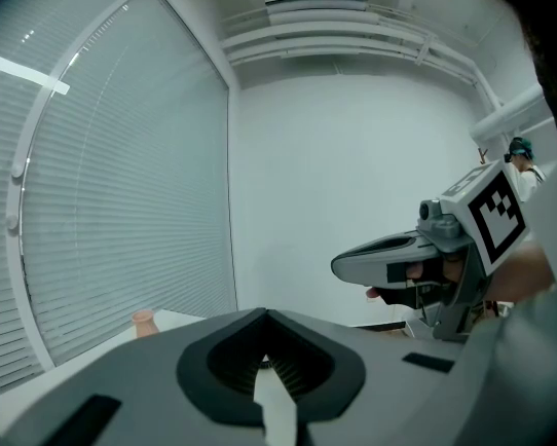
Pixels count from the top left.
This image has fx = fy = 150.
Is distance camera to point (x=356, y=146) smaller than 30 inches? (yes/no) No.
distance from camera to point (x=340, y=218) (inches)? About 43.2 inches.
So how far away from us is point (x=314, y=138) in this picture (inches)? About 47.5 inches.
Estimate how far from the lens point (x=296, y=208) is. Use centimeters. About 113.6 centimeters.
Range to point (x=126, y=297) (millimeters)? About 318 millimeters.
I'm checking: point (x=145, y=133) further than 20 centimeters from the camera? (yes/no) Yes.
